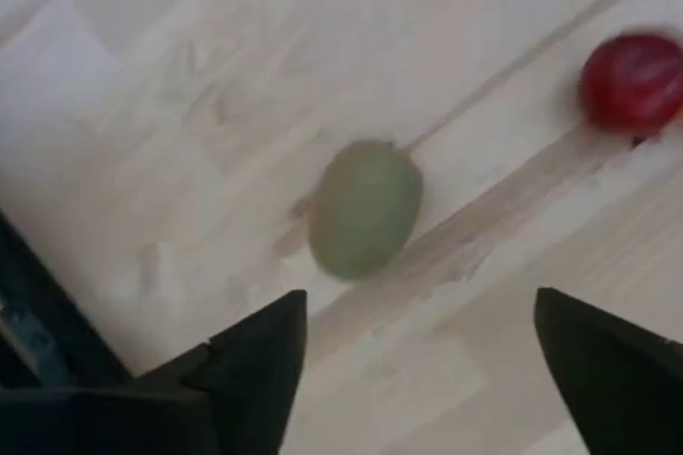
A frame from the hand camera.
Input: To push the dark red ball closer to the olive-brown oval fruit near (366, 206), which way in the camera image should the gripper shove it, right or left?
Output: left
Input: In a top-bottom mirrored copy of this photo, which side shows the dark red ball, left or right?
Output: right
